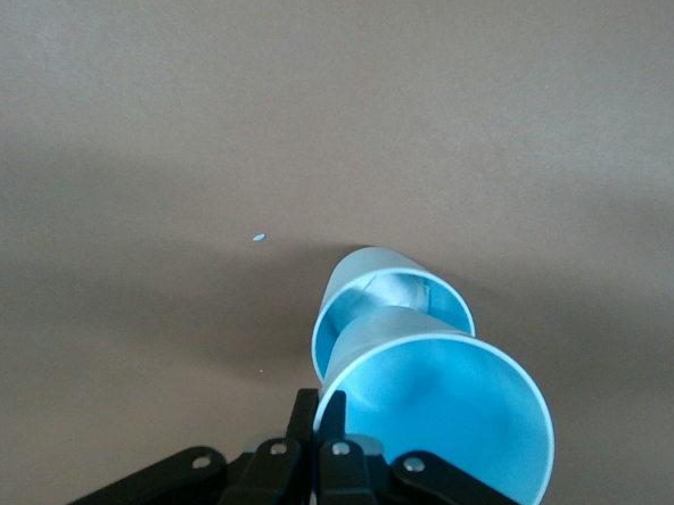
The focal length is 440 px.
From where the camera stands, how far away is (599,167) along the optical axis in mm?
269

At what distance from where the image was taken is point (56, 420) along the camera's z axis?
0.286 m

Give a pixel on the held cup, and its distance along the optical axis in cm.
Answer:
[436,408], 19.5 cm

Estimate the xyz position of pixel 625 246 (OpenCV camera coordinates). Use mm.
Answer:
(187, -4, 280)

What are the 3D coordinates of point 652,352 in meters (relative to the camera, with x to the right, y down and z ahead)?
(0.219, 0.069, 0.296)

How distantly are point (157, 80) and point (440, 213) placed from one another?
17.9 centimetres

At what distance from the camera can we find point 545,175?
26.8 centimetres

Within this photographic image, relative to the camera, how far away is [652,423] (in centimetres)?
30.7

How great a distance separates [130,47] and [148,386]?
0.664 ft

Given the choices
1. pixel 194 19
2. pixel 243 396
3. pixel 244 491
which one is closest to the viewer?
pixel 244 491

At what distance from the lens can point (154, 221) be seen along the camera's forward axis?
0.264m

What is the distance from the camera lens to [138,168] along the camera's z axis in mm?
258

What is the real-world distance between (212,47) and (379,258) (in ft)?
0.489

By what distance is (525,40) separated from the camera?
0.829ft

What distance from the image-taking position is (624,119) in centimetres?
26.4

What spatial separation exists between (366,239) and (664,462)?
0.282m

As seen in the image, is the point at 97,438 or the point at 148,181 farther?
the point at 97,438

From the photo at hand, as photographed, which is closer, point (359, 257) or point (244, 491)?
point (244, 491)
